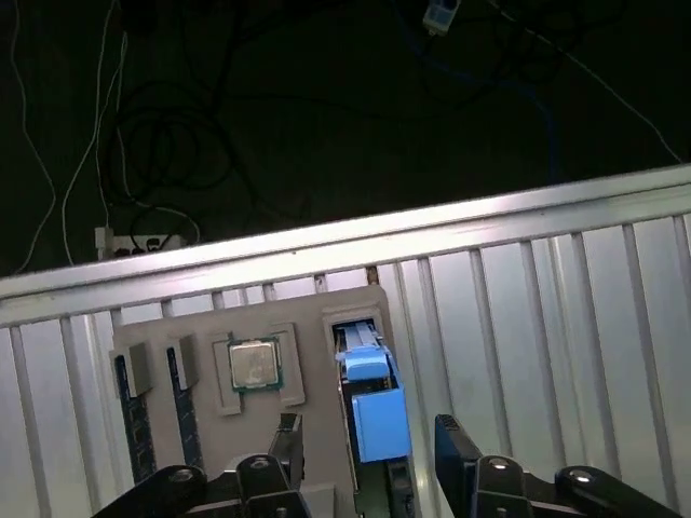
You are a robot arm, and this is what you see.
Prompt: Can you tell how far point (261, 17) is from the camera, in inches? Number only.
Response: 44.7

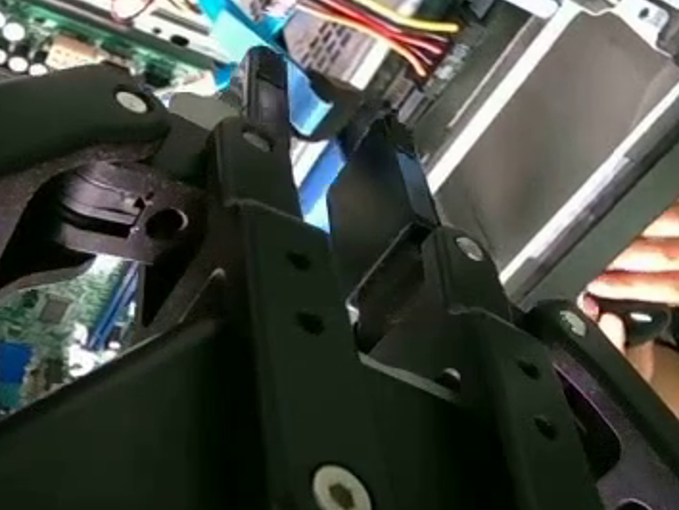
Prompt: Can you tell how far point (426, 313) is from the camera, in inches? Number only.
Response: 4.5

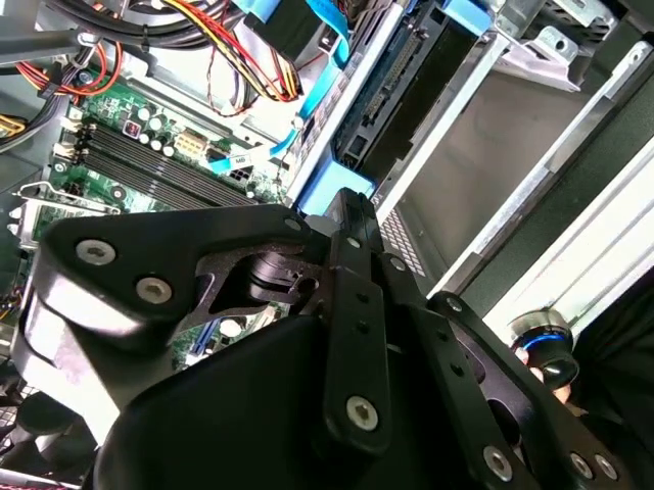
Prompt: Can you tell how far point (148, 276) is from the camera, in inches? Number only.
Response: 2.9

